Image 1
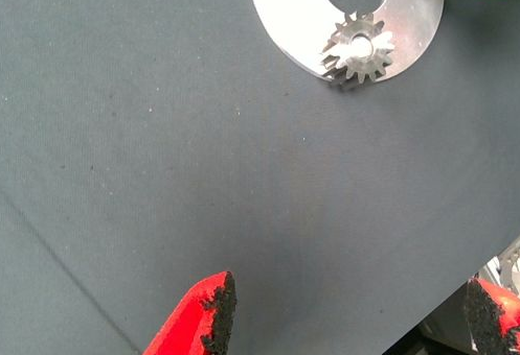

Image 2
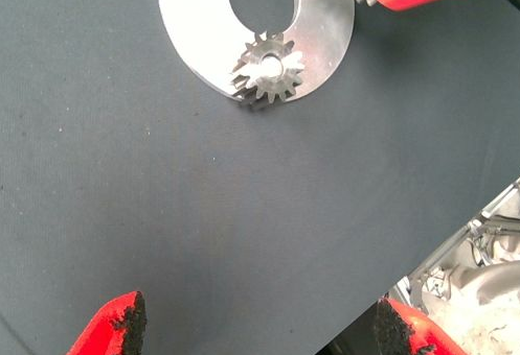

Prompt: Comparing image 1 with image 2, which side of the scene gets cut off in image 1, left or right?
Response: right

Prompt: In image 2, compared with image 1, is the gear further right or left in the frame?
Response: left

